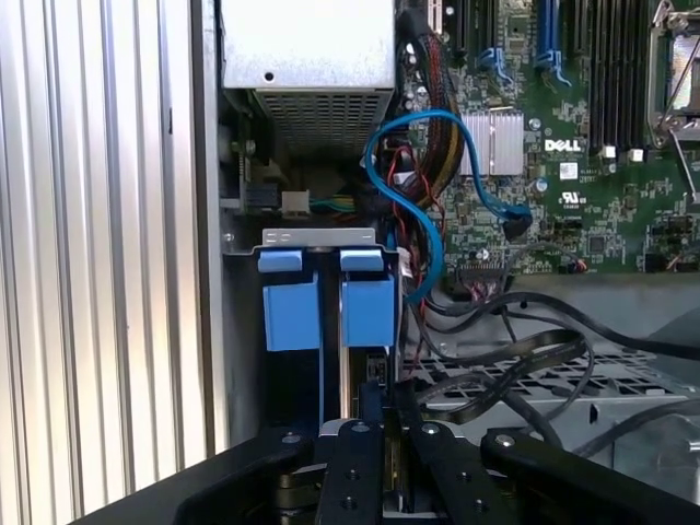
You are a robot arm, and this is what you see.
Input: The surface at (23,374) to the green motherboard located at (569,185), how far?
(A) 0.417 metres
(B) 0.231 metres
(C) 0.128 metres
Output: (A)
Input: Is the green motherboard located at (569,185) farther from the camera than the disk located at (376,372)?
(A) Yes
(B) No
Output: (A)
Input: is the surface at (337,170) further away than 0.63 metres from cam
(A) Yes
(B) No
Output: (B)
Input: Determine whether the surface at (575,391) is positioned at a distance of less than 0.49 metres from the camera.
(A) Yes
(B) No
Output: (A)
Input: please estimate depth for the surface at (24,268)
(A) 0.212 metres
(B) 0.433 metres
(C) 0.303 metres
Output: (C)
Input: From the viewpoint of this shot, is the surface at (452,281) under 0.2 metres away?
(A) No
(B) Yes
Output: (A)
Input: which is deeper the surface at (521,159) or the surface at (364,364)
(A) the surface at (364,364)
(B) the surface at (521,159)
Output: (B)
Input: How much distance separates the camera from the surface at (23,374)?
(A) 0.157 metres
(B) 0.308 metres
Output: (B)
